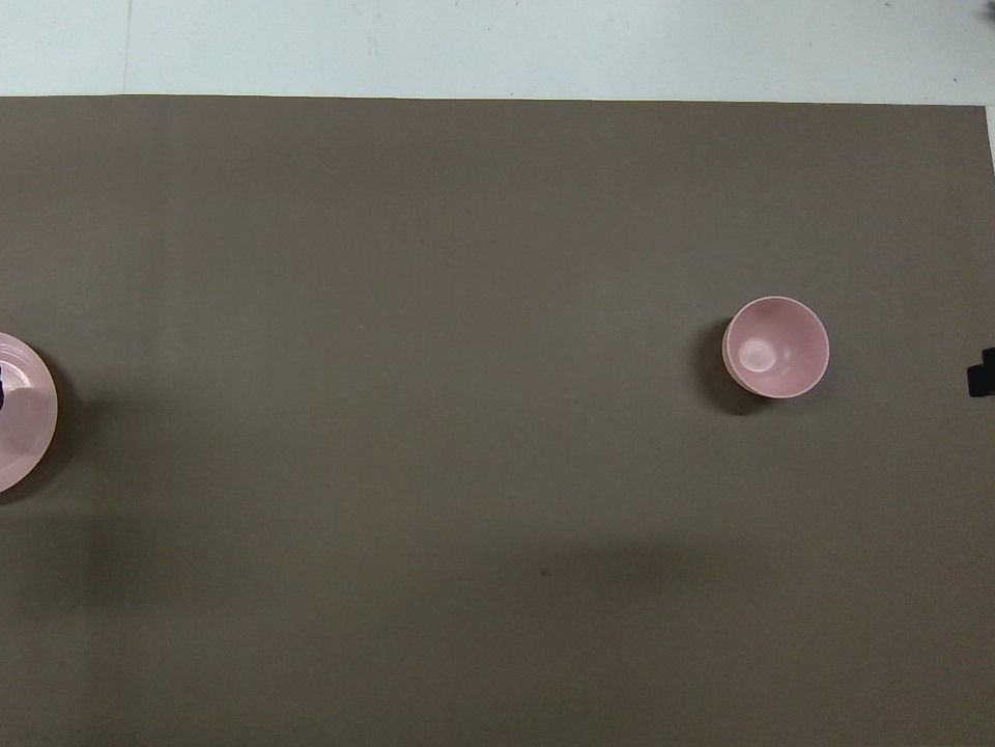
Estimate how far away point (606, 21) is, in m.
0.96
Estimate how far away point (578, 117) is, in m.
0.93
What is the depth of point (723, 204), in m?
0.92
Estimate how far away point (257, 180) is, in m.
0.92
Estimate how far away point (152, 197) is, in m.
0.90
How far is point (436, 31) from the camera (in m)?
0.95
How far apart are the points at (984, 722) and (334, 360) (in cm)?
87.6
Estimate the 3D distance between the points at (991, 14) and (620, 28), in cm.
50.7
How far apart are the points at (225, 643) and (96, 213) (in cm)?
55.3
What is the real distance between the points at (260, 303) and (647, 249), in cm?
49.4
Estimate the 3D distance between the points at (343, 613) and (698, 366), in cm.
52.9
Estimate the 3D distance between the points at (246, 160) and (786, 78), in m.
0.72
